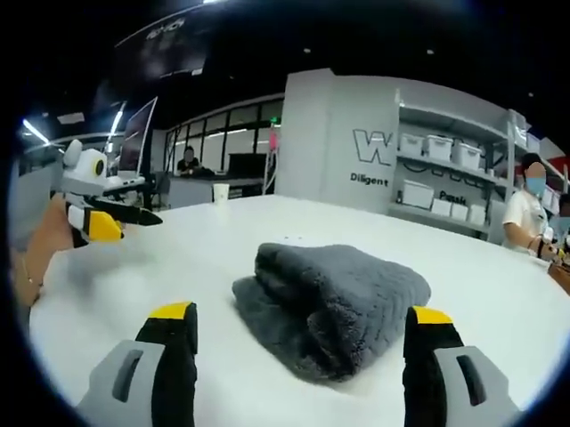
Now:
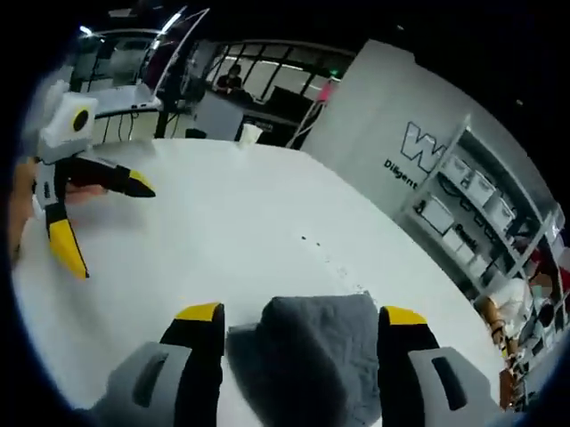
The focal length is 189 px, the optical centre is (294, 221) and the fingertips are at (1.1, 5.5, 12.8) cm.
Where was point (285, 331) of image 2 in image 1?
[282, 266]
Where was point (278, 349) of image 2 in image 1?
[280, 282]
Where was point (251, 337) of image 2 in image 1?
[253, 282]
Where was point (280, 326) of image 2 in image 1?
[276, 263]
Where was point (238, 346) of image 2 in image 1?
[242, 293]
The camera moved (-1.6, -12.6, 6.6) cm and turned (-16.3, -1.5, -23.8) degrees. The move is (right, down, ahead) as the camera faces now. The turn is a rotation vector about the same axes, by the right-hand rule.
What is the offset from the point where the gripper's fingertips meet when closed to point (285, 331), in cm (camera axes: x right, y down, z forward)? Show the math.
Same point in image 1: (282, 266)
Lens distortion: too large to triangulate
Depth ≈ 14.6 cm
Right of the camera ≈ -0.8 cm
Down from the camera ≈ 9.7 cm
Offset = (right, down, depth) − fingertips = (-0.8, 9.7, 14.6) − (1.1, 5.5, 12.8) = (-1.9, 4.2, 1.8) cm
Would closing now pinch that exact spot? no
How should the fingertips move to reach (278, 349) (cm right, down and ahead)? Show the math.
Same point in image 1: (280, 282)
Lens distortion: too large to triangulate
Depth ≈ 14.2 cm
Right of the camera ≈ -1.5 cm
Down from the camera ≈ 11.6 cm
Offset = (right, down, depth) − fingertips = (-1.5, 11.6, 14.2) − (1.1, 5.5, 12.8) = (-2.6, 6.1, 1.4) cm
Would closing now pinch that exact spot? no
